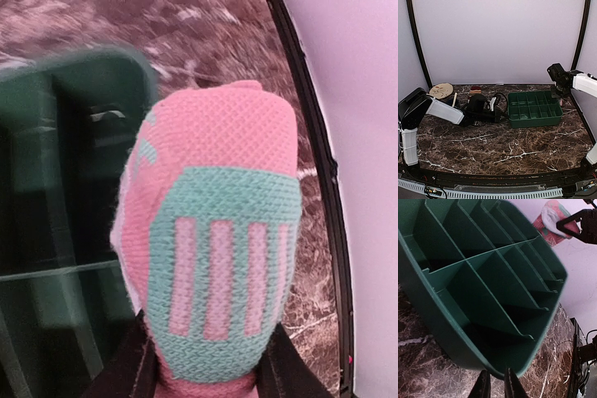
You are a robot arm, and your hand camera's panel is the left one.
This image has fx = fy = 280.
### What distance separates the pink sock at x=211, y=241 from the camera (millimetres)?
About 51 millimetres.

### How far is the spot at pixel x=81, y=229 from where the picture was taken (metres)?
Its depth is about 0.230 metres.

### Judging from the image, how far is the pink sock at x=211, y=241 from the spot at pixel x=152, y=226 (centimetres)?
My estimate is 1.2 centimetres.

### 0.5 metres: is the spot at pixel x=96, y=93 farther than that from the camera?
No

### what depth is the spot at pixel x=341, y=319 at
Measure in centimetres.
31.8 centimetres from the camera.

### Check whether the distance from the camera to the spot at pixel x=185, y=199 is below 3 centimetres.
No

